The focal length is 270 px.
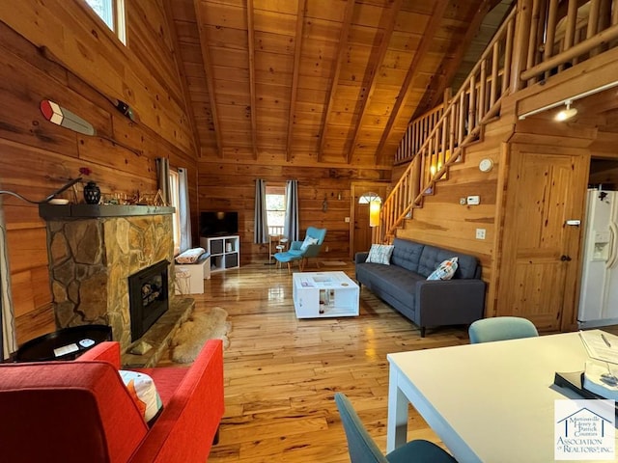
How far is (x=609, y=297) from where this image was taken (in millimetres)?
3148

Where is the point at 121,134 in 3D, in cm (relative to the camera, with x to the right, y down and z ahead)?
(-186, -96, 270)

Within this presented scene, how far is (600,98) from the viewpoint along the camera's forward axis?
2236 mm

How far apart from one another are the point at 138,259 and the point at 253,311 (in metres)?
1.56

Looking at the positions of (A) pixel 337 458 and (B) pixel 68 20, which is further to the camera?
(B) pixel 68 20

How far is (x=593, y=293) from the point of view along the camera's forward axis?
121 inches

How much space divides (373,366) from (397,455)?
1.39 meters

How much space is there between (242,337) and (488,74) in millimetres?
4551

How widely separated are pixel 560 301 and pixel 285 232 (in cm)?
502

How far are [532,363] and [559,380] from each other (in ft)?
0.46

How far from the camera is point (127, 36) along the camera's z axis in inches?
109

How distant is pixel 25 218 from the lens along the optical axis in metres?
1.61

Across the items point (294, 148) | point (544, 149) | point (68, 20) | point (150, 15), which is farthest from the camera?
point (294, 148)

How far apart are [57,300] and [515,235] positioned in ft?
13.1

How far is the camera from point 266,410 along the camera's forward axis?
1.83 meters

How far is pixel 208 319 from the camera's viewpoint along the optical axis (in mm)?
3195

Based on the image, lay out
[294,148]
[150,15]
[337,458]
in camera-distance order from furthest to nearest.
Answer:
1. [294,148]
2. [150,15]
3. [337,458]

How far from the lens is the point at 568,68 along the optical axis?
6.93ft

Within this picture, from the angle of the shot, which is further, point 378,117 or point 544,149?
point 378,117

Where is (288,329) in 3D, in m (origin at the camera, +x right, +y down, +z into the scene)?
(-0.23, 1.09, 3.04)

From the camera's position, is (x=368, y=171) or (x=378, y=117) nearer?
(x=378, y=117)

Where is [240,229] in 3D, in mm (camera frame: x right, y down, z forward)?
(-1659, -59, 6625)

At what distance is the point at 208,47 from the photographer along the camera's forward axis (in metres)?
4.16
